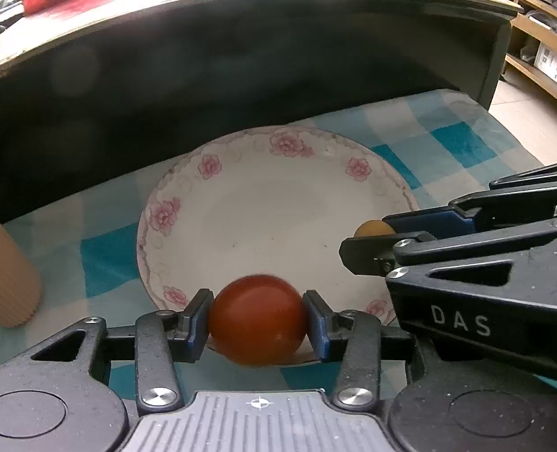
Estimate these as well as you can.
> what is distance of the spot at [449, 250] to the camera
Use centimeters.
approx. 9 cm
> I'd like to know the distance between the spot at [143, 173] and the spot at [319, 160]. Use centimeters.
approx. 15 cm
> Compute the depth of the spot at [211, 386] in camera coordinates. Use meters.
approx. 0.17 m
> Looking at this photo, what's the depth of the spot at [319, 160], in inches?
approx. 10 in
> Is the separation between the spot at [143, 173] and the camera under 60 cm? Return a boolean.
true
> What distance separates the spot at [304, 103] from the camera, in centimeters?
approx. 29 cm
